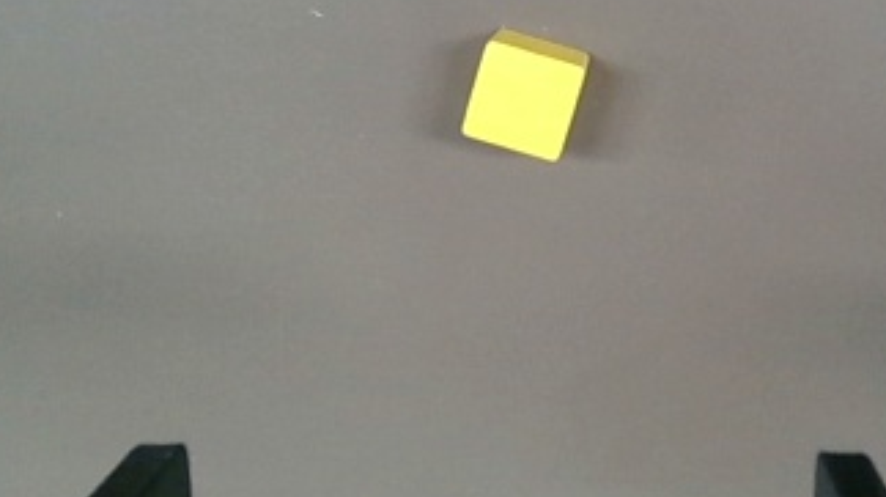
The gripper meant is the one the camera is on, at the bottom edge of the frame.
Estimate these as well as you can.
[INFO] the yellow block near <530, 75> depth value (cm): 51.3
